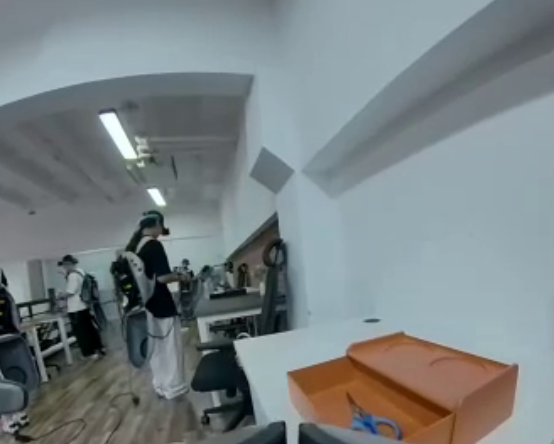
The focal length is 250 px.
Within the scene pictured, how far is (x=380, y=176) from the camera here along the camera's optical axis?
96.6 cm

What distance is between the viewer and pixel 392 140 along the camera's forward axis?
906 millimetres

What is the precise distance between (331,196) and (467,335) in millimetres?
944

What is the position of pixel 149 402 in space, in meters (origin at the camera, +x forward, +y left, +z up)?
(1.857, 1.246, -1.607)

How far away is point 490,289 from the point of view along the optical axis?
50.0 cm

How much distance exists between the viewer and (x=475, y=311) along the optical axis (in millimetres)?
529

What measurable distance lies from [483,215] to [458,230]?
8.7 centimetres

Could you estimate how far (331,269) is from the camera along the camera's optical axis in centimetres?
131.8

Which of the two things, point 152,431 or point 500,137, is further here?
point 152,431

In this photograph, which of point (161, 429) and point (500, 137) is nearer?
point (500, 137)

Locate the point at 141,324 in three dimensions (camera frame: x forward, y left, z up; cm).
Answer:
(211.1, 129.8, -90.0)

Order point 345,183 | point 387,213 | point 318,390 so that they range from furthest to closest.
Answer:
1. point 345,183
2. point 387,213
3. point 318,390

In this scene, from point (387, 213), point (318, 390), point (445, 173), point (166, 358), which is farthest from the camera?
point (166, 358)

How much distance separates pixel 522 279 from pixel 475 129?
1.307 feet

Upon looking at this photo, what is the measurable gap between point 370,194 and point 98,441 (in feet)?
8.038

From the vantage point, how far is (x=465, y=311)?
559 millimetres

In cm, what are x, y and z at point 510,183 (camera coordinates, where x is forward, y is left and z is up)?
(48.3, -53.5, 12.6)

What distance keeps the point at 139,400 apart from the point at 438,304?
8.649 ft

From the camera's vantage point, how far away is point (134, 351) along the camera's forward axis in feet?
6.729

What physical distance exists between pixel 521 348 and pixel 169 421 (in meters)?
2.284

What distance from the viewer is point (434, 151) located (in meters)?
0.716

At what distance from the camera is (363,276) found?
3.442 ft
